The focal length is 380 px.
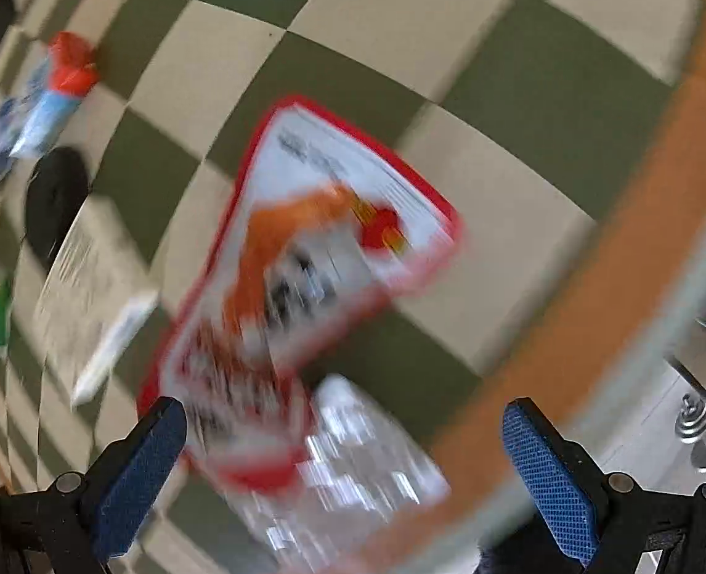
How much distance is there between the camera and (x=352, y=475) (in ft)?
0.549

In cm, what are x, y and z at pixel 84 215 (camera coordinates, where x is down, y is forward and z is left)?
(-4.8, 20.3, 17.6)

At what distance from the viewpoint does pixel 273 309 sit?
17.1 cm

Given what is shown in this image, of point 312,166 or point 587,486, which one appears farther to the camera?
point 312,166

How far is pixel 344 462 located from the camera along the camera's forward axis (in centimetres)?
16.8

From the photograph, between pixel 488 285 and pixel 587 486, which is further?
pixel 488 285

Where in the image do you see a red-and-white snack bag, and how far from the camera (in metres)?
(316, 243), 0.162 metres

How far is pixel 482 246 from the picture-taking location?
147 mm

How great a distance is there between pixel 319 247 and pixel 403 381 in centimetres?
6.8

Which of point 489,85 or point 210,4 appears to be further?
point 210,4

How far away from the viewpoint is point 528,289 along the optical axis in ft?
0.470

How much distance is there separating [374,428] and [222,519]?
12.5 centimetres

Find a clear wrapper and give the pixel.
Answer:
(365, 465)

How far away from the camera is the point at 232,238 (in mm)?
176

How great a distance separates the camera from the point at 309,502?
0.575ft

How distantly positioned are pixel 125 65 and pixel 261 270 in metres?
0.187

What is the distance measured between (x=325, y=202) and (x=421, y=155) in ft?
0.148

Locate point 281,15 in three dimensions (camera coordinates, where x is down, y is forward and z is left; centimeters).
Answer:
(-14.3, 16.1, 3.7)

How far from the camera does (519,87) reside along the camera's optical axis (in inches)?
5.33
